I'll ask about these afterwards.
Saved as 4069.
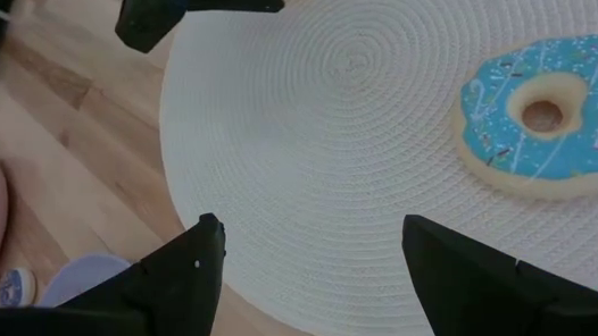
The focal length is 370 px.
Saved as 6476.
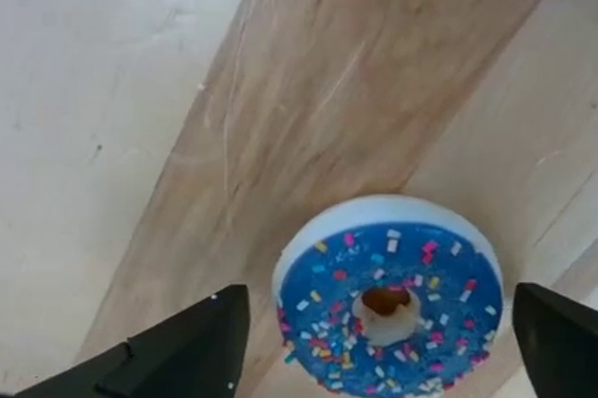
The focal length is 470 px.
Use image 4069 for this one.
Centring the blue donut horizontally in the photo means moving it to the left.
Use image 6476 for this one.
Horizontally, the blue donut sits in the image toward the right.
